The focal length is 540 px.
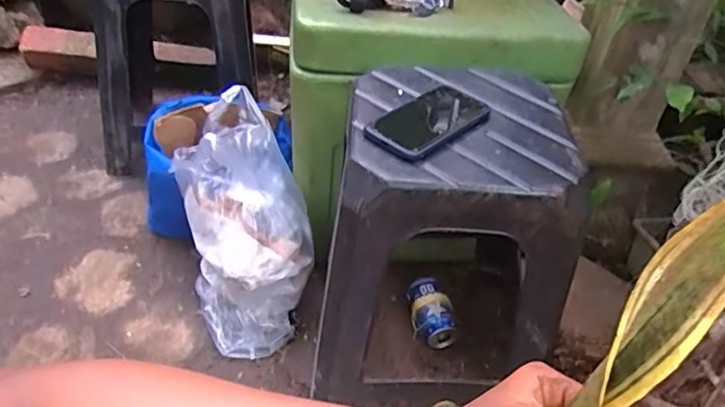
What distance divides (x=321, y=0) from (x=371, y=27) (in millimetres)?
92

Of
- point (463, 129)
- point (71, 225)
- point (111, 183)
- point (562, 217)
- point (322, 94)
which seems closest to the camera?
point (562, 217)

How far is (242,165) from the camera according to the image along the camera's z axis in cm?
88.5

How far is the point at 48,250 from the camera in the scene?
3.282ft

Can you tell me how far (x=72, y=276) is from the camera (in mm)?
968

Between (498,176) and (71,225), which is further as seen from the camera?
(71,225)

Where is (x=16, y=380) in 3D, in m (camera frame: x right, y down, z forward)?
(-0.197, 0.101, 0.310)

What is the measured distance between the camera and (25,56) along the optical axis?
4.511ft

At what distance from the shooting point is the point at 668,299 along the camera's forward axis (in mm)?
262

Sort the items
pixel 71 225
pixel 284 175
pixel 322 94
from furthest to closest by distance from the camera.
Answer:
pixel 71 225
pixel 284 175
pixel 322 94

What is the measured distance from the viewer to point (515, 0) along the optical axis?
3.135 ft

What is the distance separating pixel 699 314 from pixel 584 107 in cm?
88.0

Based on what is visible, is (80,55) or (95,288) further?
(80,55)

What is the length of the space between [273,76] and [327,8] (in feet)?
2.84

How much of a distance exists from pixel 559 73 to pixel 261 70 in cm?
100.0

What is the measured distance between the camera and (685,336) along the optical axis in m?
0.26

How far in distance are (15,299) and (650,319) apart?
3.261 ft

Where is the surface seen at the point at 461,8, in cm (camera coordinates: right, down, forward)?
(15.6, -30.7, 85.6)

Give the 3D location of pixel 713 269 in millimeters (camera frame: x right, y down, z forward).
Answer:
(163, 31, 252)

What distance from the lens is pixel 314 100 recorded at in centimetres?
82.3

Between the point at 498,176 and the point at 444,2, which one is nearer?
the point at 498,176

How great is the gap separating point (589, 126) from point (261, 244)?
0.70m

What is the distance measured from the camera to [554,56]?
0.82 m
